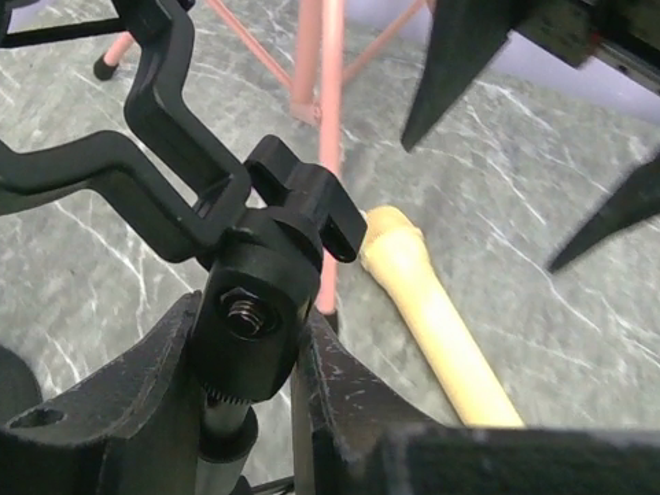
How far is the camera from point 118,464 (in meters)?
0.06

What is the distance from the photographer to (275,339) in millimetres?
104

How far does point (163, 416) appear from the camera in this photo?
0.08 metres

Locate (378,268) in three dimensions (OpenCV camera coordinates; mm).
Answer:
(34, 15, 433)

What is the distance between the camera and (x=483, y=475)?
3.3cm

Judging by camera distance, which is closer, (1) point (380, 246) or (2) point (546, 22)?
(2) point (546, 22)

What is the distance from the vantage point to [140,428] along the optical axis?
7.0 centimetres

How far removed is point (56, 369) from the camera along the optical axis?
0.38m

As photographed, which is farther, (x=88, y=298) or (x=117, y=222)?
(x=117, y=222)

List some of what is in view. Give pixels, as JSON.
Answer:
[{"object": "black tripod stand", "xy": [163, 115]}]

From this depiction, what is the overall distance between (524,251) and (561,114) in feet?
0.64

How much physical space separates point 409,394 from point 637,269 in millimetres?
231

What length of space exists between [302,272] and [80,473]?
59 mm

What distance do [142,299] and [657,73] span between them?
33.8 cm

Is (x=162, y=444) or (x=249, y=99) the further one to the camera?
(x=249, y=99)

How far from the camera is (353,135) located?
0.56m

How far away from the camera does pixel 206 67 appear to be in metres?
0.59

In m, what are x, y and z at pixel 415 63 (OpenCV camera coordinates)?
(0.089, -0.196, 0.638)
